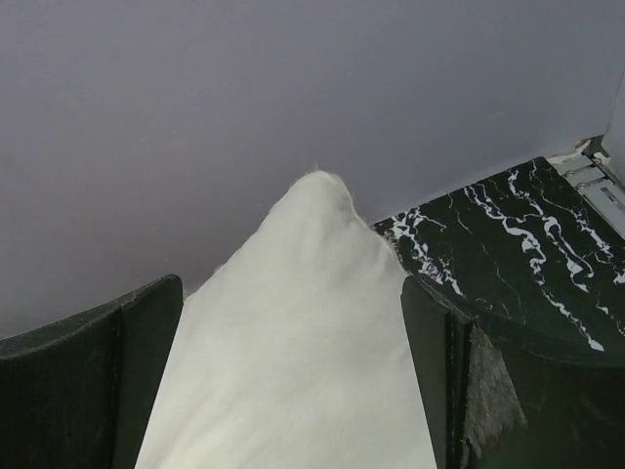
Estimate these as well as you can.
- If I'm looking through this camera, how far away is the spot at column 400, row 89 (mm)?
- approximately 492 millimeters
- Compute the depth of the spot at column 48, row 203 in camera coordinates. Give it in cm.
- approximately 53.4 centimeters
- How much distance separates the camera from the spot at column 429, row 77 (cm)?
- approximately 48.6 centimeters
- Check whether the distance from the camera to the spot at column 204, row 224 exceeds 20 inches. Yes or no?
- yes
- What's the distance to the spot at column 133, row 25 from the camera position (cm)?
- approximately 39.2 centimeters
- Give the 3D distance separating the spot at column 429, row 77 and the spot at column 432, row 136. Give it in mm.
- approximately 92 millimeters
